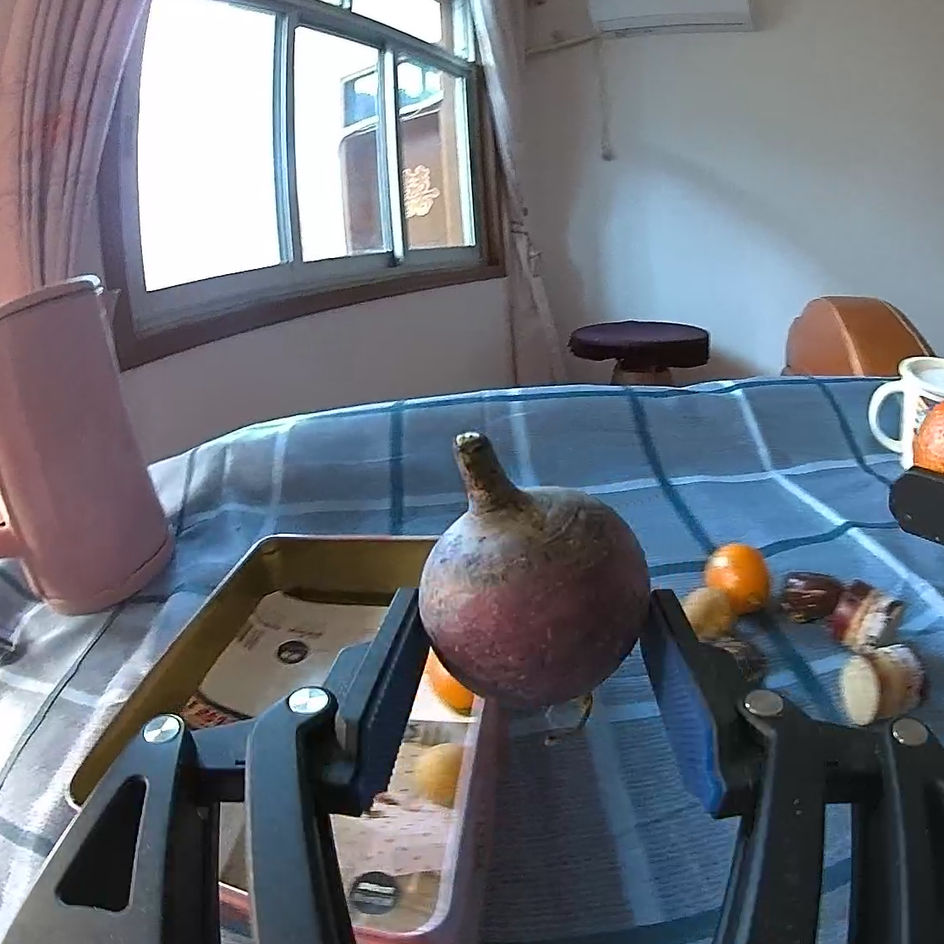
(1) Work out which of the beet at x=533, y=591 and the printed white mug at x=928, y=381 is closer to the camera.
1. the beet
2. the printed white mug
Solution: 1.
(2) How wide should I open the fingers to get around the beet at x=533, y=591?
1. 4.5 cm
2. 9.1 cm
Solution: 1.
